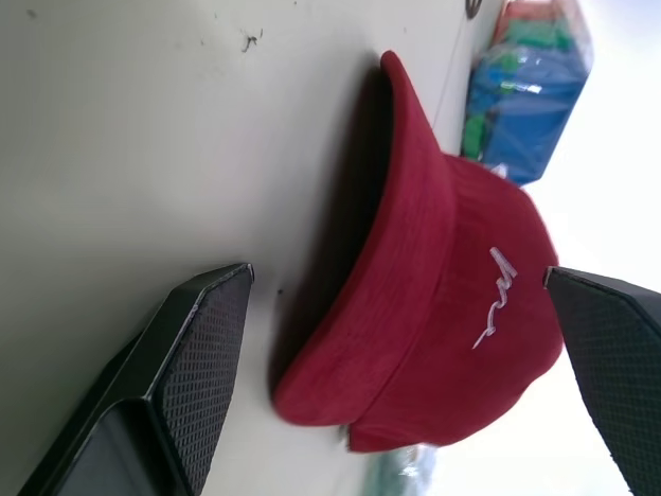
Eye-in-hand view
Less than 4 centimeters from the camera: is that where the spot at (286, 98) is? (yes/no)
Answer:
no
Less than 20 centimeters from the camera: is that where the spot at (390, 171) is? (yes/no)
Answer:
yes
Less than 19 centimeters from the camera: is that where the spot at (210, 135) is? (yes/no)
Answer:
yes
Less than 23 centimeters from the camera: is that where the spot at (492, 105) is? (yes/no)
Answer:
no
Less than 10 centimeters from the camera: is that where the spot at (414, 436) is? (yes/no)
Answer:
no
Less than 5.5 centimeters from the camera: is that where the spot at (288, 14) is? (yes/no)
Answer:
no
